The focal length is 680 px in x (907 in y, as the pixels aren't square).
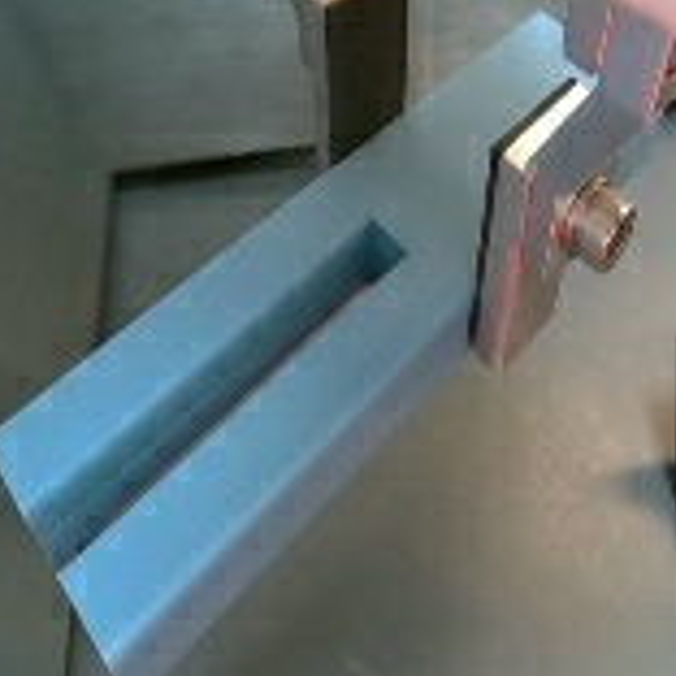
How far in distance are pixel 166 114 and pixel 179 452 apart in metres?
0.198

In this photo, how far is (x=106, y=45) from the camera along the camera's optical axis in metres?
0.300

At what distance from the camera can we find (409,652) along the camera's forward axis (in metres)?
0.211

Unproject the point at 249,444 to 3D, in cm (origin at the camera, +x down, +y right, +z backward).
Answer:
(1.4, -1.5, -12.1)

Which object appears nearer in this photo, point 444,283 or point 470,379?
point 444,283

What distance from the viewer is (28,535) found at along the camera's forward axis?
8.47 inches

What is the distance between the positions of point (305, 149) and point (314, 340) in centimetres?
18.8

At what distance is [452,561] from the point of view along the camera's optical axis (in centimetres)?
22.4

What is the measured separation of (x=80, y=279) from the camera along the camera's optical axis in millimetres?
270

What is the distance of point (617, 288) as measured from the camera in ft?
0.902

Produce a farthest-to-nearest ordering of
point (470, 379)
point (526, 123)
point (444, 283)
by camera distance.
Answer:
1. point (470, 379)
2. point (444, 283)
3. point (526, 123)

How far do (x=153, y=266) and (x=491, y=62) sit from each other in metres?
0.167

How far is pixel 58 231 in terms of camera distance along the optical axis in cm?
27.0

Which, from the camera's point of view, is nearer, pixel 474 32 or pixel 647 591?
pixel 647 591

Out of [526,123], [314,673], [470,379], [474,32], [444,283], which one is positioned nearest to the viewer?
[526,123]

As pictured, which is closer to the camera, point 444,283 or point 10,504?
point 444,283

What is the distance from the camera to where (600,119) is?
0.114 metres

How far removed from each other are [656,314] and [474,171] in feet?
0.492

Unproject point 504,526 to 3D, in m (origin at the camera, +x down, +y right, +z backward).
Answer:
(0.049, 0.058, -0.229)

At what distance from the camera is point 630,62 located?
104 mm

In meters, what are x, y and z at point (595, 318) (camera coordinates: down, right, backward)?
(-0.006, 0.104, -0.268)

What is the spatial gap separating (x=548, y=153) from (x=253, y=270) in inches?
2.38

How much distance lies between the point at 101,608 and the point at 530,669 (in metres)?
0.147
